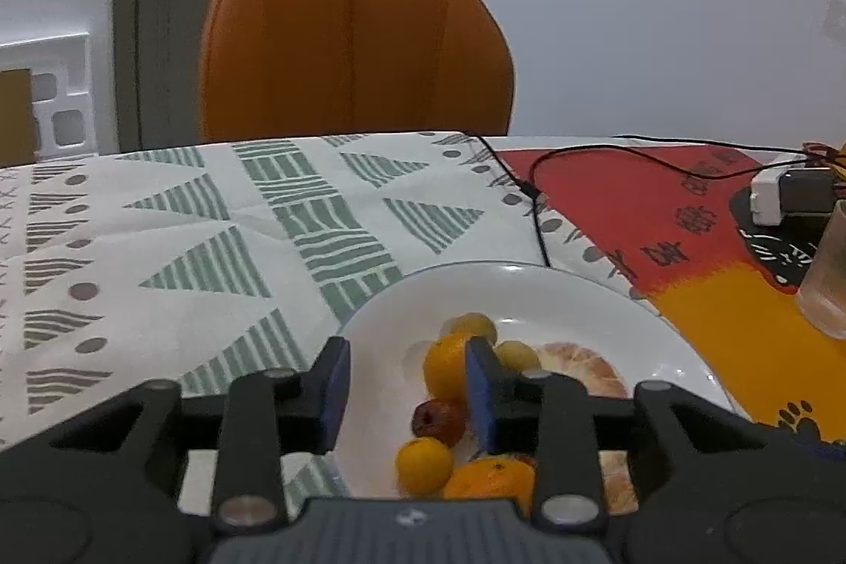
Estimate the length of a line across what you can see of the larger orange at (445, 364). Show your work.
Actual span ≈ 3.1 cm
Opposite edges: (443, 398), (447, 334)
Span in pixels = sqrt((447 - 443)^2 + (398 - 334)^2) = 64 px
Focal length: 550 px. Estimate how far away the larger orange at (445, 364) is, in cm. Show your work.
Depth = focal length * actual span / span in pixels = 550 * 3.1 / 64 = 26.6 cm
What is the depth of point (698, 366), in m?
0.268
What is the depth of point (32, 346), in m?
0.242
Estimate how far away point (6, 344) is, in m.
0.237
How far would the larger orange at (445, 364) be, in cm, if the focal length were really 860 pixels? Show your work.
Depth = focal length * actual span / span in pixels = 860 * 3.1 / 64 = 41.7 cm
